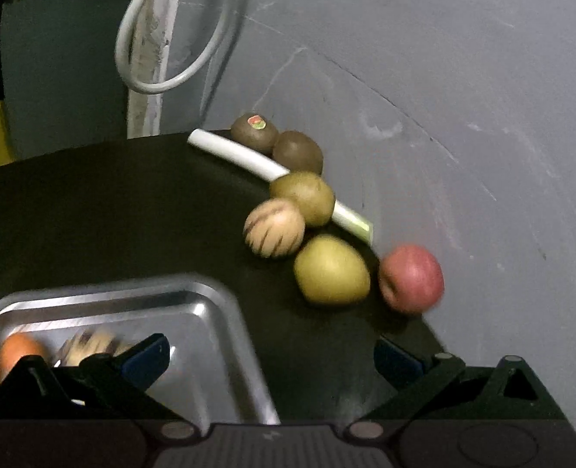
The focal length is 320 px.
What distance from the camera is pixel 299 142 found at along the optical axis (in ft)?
1.206

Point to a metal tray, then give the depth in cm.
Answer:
(221, 305), 23.1 cm

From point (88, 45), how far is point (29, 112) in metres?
0.273

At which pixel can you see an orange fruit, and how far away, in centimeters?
(16, 351), 13.7 centimeters

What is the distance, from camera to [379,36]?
0.933ft

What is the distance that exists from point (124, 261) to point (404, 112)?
294 mm

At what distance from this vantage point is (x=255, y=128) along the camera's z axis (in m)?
0.377

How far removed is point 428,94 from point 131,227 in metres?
0.303

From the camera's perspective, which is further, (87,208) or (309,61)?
(309,61)

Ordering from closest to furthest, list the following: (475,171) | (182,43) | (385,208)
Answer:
(475,171)
(385,208)
(182,43)

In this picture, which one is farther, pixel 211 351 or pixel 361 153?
pixel 361 153

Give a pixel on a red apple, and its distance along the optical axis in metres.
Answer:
[412, 279], 0.268 metres

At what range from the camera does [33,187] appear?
0.256 metres

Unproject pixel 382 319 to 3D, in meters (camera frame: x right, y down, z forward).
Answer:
(0.092, 0.082, 0.295)

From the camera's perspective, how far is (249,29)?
454 millimetres

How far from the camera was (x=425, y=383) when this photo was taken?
0.255 feet

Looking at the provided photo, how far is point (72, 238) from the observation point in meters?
0.238

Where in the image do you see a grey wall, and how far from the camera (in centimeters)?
[442,89], 24.9 centimeters

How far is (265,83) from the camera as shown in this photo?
17.90 inches

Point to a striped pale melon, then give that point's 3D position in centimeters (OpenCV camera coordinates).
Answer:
(274,228), at (-1.1, -0.5, 26.7)

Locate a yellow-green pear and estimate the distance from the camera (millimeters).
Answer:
[332,271], 249 millimeters

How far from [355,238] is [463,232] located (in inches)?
5.02

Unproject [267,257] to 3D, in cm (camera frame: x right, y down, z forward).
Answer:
(-1.8, 2.1, 28.9)
